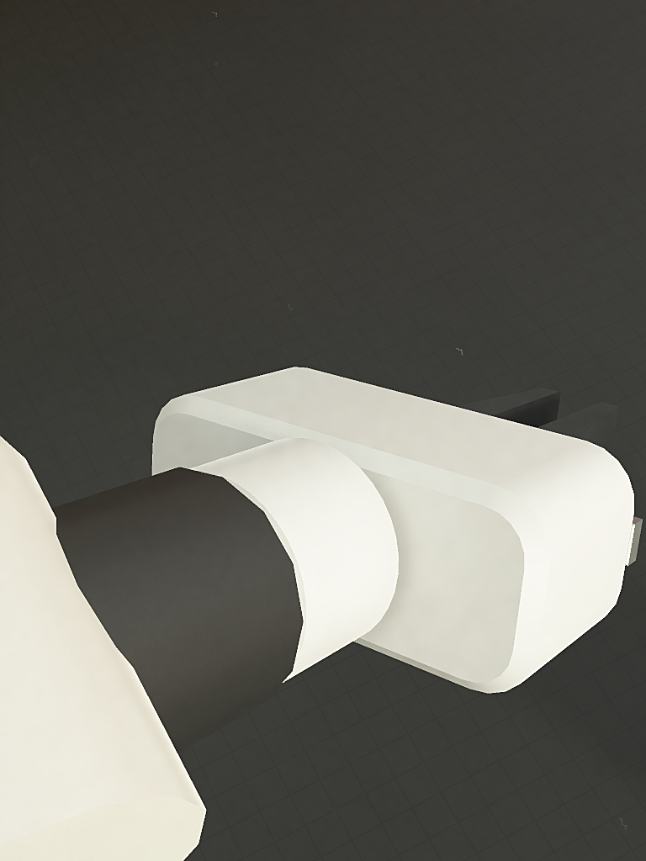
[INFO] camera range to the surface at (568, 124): 63.0 centimeters
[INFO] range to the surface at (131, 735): 17.4 centimeters
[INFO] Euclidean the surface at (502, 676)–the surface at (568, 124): 44.1 centimeters
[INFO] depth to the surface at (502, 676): 25.7 centimeters
